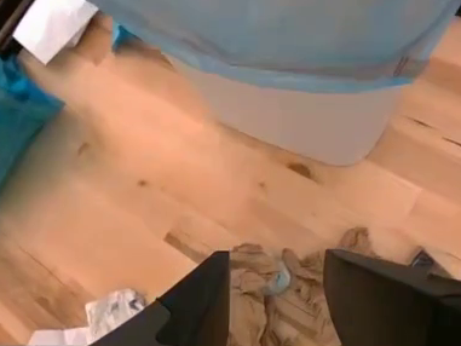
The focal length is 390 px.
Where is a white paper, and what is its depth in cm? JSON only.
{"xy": [59, 13], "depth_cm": 49.2}
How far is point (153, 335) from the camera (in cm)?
6.3
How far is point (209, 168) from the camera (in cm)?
42.6
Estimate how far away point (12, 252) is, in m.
0.455
